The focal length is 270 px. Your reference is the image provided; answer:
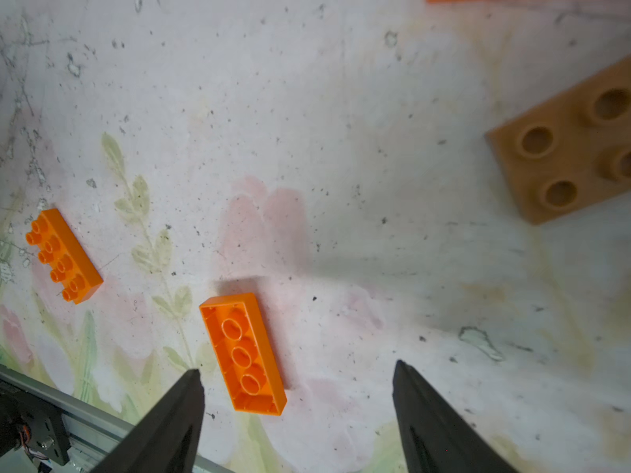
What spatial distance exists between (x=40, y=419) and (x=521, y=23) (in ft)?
1.59

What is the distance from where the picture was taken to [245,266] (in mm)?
142

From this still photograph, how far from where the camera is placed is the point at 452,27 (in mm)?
89

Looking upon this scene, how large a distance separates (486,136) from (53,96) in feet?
0.79

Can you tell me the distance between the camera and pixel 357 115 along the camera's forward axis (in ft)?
0.34

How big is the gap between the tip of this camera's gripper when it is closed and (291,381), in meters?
0.07

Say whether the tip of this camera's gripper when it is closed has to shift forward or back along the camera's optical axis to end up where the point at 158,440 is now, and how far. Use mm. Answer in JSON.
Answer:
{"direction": "back", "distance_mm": 29}

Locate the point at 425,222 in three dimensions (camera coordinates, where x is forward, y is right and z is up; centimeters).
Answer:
(10.8, 4.3, 0.5)

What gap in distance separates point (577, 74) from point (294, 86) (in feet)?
0.30

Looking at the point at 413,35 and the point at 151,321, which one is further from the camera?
the point at 151,321

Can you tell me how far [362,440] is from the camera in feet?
0.49

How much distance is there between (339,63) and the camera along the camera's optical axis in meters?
0.10

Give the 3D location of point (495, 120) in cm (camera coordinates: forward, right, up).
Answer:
(9.3, 6.0, 3.6)

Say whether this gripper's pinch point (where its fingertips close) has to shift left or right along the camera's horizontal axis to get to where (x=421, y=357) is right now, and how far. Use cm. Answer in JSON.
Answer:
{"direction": "right", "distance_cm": 5.4}

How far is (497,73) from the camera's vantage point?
90mm

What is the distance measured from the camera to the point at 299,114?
112 millimetres

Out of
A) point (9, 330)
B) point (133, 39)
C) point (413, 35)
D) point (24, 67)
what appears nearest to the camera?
point (413, 35)

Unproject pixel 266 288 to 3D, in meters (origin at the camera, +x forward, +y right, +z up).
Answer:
(0.142, -0.027, -0.026)

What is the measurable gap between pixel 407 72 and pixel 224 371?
0.531 feet

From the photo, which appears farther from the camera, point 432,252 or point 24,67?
point 24,67

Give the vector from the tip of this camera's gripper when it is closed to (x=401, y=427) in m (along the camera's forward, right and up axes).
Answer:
(0.005, 0.038, -0.016)

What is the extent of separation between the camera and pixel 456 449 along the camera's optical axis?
6.7 cm

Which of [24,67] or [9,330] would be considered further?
[9,330]

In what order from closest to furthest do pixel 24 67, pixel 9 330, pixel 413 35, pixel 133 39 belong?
1. pixel 413 35
2. pixel 133 39
3. pixel 24 67
4. pixel 9 330

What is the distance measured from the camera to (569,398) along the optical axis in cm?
10.9

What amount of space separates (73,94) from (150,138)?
0.211 feet

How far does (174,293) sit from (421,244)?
5.87 inches
